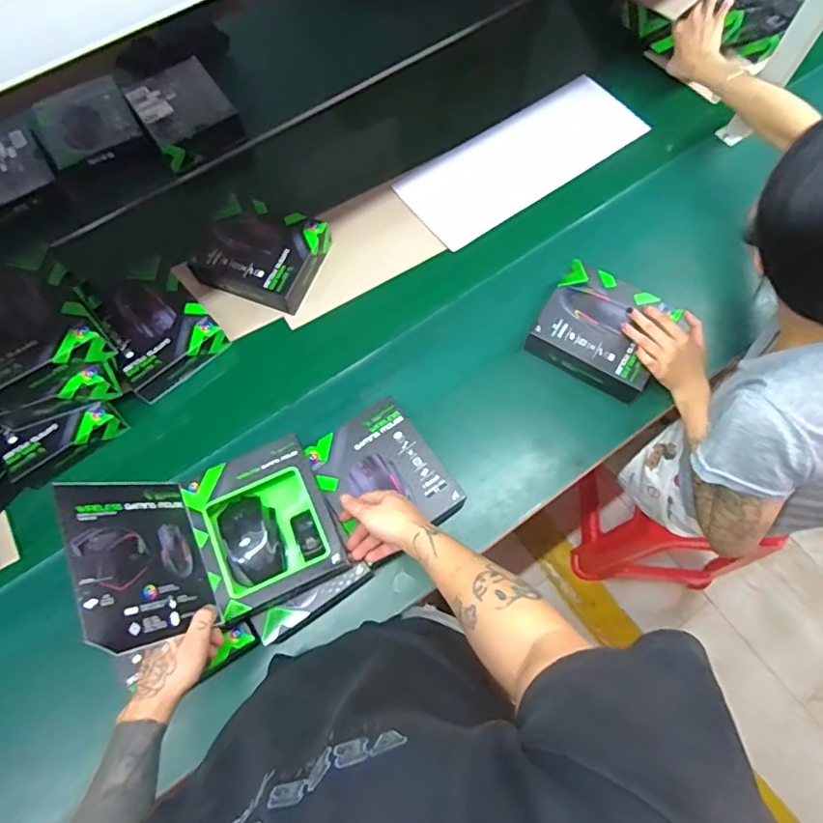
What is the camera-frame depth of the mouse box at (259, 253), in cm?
90.4
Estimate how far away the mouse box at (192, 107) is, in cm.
101.1
